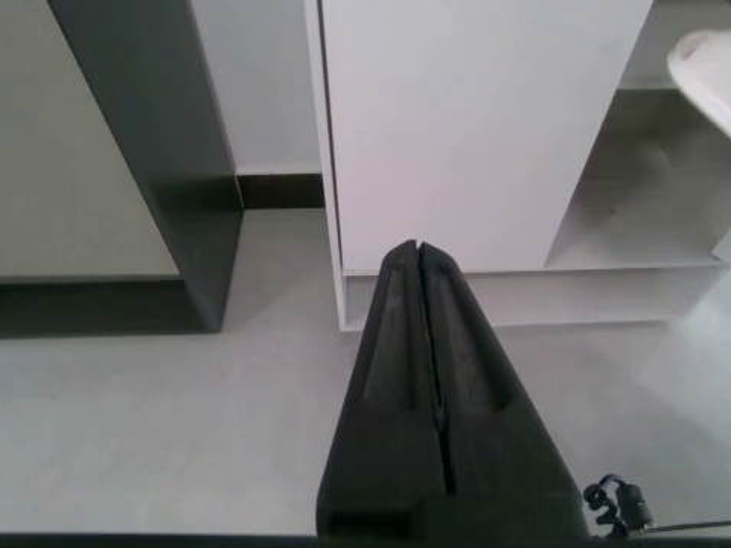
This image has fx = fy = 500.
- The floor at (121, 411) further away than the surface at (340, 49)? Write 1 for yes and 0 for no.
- 1
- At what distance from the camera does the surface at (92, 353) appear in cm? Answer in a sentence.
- The camera is 68 centimeters from the surface at (92, 353).
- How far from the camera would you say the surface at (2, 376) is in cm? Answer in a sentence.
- The camera is 66 centimeters from the surface at (2, 376).
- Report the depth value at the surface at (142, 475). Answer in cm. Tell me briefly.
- 58 centimeters.
